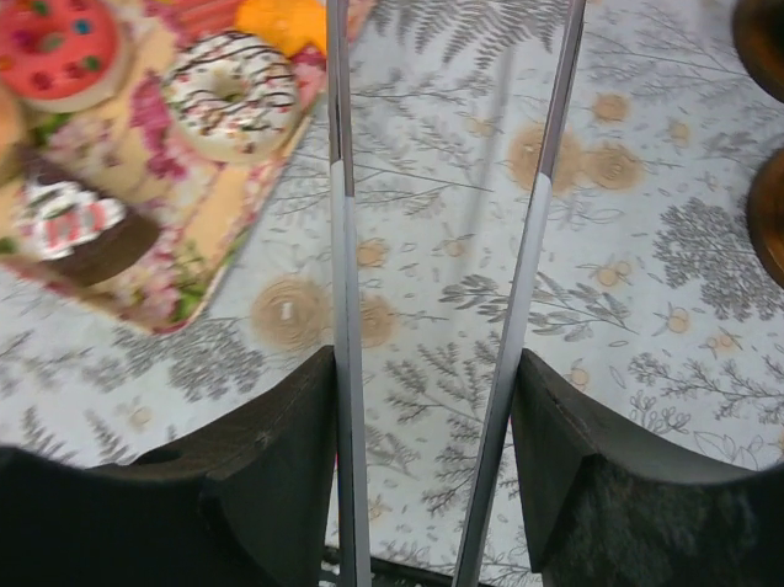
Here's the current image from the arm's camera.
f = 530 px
(1) For the white doughnut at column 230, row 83 to come late in a sideways sweep across the picture, which side should the sweep start on, left or right?
Solution: right
(2) Looking at a transparency of this image from the side where it reads correctly, is the white doughnut to the right or left?
Solution: left
